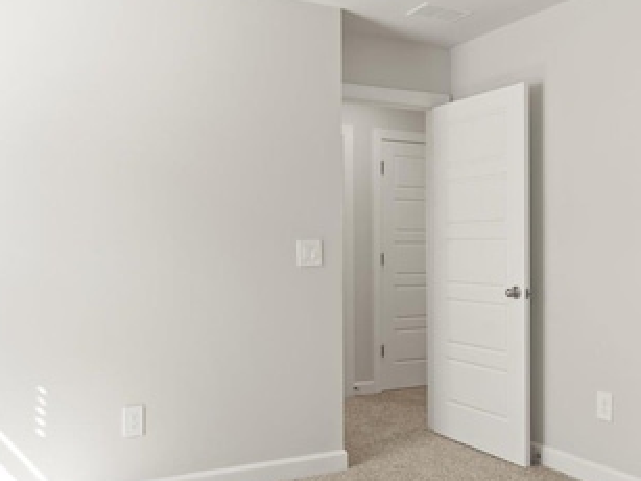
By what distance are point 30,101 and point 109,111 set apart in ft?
1.09

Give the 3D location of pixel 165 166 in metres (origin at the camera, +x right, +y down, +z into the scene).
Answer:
(-0.72, -0.34, 3.22)

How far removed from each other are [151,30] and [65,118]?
578 mm

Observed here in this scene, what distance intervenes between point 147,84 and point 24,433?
1.61 metres

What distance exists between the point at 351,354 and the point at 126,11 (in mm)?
3245

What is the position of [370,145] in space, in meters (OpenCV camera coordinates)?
(0.40, -0.76, 5.61)

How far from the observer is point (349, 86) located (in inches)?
161

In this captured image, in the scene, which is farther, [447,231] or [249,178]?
[447,231]

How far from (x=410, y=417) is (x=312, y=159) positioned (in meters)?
2.08

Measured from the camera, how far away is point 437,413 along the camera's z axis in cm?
435

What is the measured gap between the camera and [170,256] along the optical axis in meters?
3.22

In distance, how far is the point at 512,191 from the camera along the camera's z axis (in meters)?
3.74

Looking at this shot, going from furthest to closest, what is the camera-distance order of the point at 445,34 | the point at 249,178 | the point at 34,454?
1. the point at 445,34
2. the point at 249,178
3. the point at 34,454

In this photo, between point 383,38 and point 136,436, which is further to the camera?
point 383,38

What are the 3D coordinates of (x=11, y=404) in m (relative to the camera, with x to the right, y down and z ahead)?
(-1.28, 0.68, 2.87)

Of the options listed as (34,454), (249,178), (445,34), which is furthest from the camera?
(445,34)

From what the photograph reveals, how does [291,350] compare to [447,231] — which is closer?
[291,350]

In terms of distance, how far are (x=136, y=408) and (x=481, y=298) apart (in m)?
1.98

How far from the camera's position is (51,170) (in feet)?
9.70

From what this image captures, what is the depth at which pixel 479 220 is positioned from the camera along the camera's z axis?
399 centimetres

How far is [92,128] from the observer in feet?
10.0

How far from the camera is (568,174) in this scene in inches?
144

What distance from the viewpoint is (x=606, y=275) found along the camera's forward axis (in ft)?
11.3
